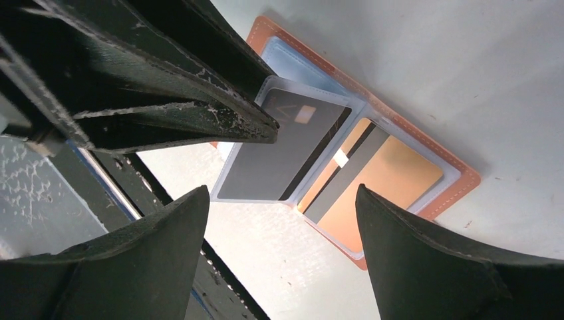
Of the two, the spot at pixel (509, 135) and the spot at pixel (42, 61), the one nearest the camera is the spot at pixel (42, 61).
The distance between the lens and the spot at pixel (391, 63) is 155 mm.
Relative to the camera, the spot at pixel (545, 148) sits at a depth of 140 mm.
The camera depth at the spot at pixel (339, 85) is 165 mm.
In this image, the depth of the spot at pixel (503, 25) is roughly 129 mm.
Along the camera's viewing axis, the spot at pixel (315, 78) is 168 mm out.
